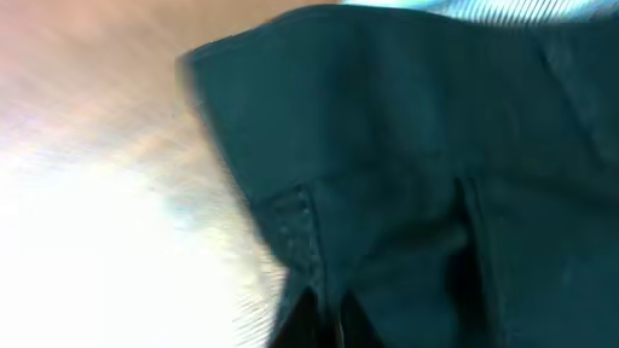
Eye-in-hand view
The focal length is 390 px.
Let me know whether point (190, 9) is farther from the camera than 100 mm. yes
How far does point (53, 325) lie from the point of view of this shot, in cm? 18.2 cm
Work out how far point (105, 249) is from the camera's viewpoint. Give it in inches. 7.0 in
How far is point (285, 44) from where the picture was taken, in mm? 167 mm
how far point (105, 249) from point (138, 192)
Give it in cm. 3.0 cm
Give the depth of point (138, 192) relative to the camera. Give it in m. 0.177 m
